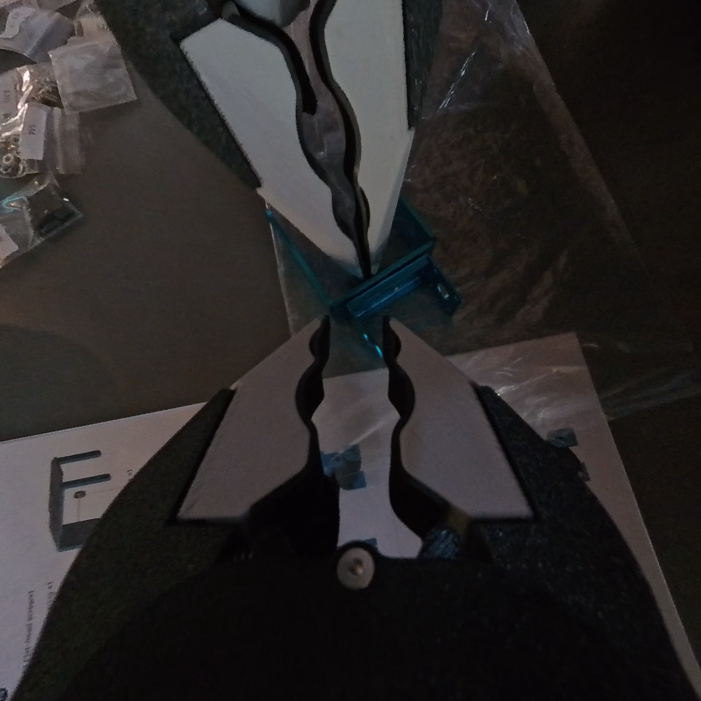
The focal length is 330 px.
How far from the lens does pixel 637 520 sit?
0.439ft

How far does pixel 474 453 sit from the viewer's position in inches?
2.91

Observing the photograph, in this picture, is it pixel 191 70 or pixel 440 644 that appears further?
pixel 191 70

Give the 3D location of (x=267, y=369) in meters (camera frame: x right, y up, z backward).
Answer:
(-0.025, -0.006, -0.102)

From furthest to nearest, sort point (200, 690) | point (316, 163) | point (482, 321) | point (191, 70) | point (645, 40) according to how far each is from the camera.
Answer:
point (645, 40) > point (482, 321) > point (316, 163) > point (191, 70) > point (200, 690)

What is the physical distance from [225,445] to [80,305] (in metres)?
0.159

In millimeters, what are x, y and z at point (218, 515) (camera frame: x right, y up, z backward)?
(-25, -31, -63)

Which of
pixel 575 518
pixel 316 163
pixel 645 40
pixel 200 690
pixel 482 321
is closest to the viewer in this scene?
pixel 200 690

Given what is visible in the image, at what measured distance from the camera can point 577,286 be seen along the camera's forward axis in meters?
0.160

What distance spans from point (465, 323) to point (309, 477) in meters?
0.118

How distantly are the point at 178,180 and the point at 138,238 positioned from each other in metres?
0.040

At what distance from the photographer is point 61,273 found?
0.608ft

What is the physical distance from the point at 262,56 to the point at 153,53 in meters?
0.028

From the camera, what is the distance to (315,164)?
12.3 centimetres

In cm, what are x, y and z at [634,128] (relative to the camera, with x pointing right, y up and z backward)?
(15.6, 12.1, -17.8)

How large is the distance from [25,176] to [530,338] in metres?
0.295

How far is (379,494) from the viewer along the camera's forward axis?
0.477 feet

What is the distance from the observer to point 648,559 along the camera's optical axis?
130 millimetres

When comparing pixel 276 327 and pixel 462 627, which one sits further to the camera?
pixel 276 327

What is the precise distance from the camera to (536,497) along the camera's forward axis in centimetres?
6.5

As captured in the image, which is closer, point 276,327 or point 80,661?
point 80,661

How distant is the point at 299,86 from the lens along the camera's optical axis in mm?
102

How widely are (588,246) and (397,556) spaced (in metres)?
0.172
